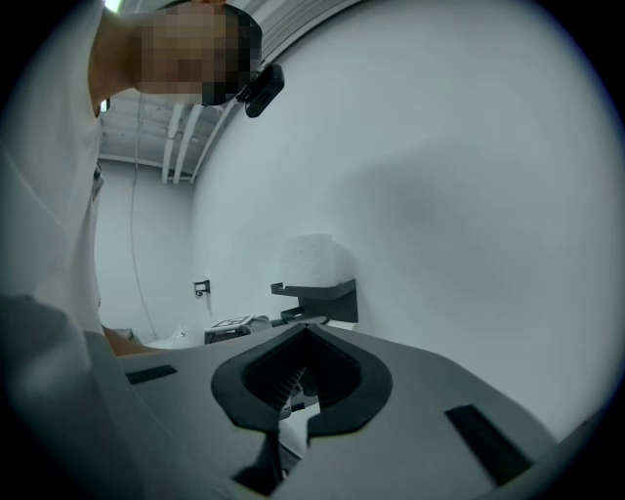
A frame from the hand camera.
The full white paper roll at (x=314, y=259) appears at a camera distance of 10 inches.
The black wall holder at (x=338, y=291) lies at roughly 9 inches from the camera.
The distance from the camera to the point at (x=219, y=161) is 40 inches.
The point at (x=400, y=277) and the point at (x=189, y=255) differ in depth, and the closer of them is the point at (x=400, y=277).
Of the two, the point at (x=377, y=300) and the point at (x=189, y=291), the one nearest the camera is the point at (x=377, y=300).
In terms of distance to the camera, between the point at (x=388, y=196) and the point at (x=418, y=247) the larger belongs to the point at (x=388, y=196).
